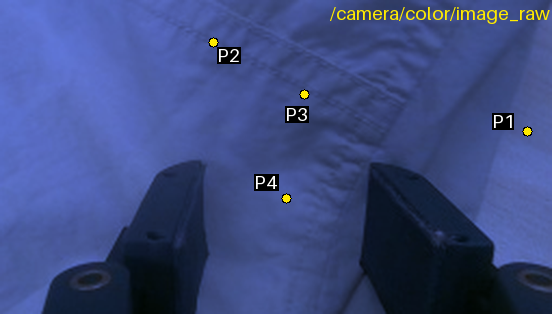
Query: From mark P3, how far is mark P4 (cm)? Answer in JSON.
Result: {"result_cm": 2.3}
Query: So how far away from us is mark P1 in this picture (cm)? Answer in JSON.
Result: {"result_cm": 12.8}
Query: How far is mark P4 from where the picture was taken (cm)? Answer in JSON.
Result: {"result_cm": 9.6}
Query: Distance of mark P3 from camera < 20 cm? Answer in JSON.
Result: {"result": true}
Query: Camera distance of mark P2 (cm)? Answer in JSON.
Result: {"result_cm": 10.7}
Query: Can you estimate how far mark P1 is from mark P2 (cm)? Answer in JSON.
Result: {"result_cm": 8.5}
